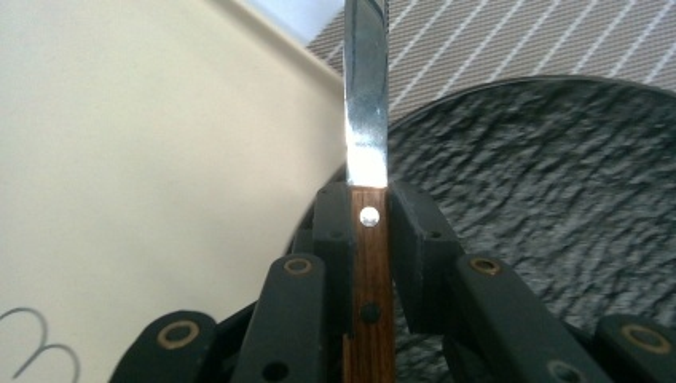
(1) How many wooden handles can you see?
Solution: One
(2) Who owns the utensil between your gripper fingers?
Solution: I can't tell from the photo
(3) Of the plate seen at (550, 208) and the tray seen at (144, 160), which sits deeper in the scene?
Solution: The tray.
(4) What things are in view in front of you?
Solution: A knife, a dark round plate, a cream tray-like object, striped fabric and gripper fingers
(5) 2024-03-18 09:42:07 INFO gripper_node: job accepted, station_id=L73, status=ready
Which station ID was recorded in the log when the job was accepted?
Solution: L73
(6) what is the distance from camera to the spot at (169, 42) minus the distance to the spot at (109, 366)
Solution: 2.6 centimeters.
